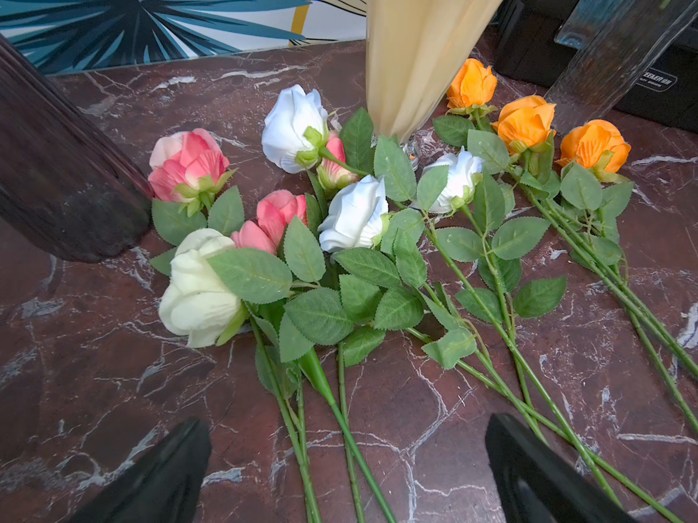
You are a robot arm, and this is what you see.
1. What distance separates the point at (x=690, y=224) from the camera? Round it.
around 39 centimeters
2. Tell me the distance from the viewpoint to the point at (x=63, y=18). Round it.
around 35 centimeters
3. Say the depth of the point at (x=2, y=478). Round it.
around 21 centimeters
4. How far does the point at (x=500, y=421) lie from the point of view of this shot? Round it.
around 9 centimeters
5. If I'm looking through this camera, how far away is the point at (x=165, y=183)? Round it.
around 28 centimeters
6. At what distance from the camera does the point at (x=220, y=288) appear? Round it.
around 22 centimeters
